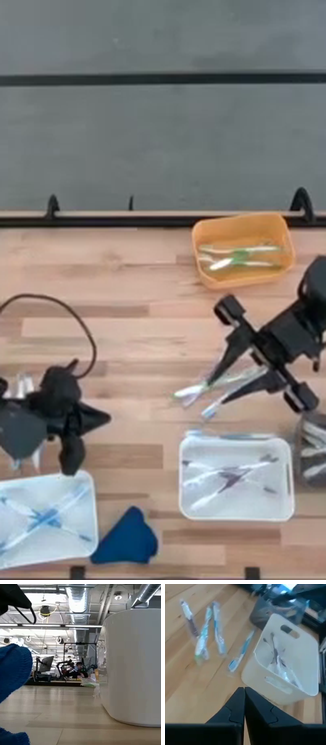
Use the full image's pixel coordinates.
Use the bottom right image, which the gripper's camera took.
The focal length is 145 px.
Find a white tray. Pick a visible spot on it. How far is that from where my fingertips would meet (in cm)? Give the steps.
Where the fingertips would meet: pixel (246, 691), depth ≈ 11.0 cm
White tray: pixel (303, 642), depth ≈ 38.6 cm
Ahead = object depth − fingertip depth = 38.6 − 11.0 = 27.6 cm
Right of the fingertips ≈ 18.0 cm
Down from the fingertips ≈ -8.2 cm
Straight-line distance = √(ahead² + right² + down²) = √(27.6² + 18.0² + (-8.2)²) = 34.0 cm
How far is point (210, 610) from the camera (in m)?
0.406
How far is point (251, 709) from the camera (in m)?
0.082
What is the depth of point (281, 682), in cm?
26.5
